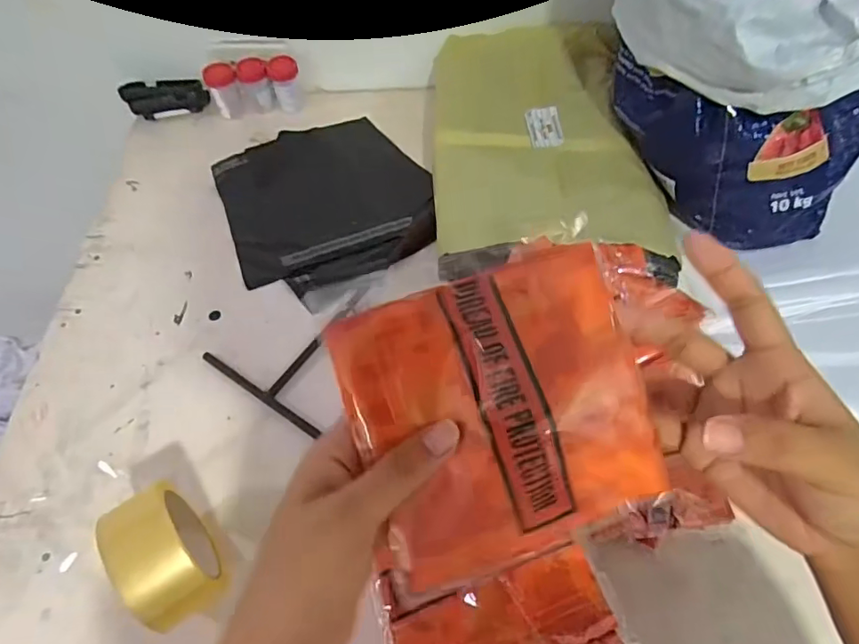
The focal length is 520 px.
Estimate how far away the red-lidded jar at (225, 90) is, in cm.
74.3
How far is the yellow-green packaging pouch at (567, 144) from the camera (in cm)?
64.2
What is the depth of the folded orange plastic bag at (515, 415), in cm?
22.2
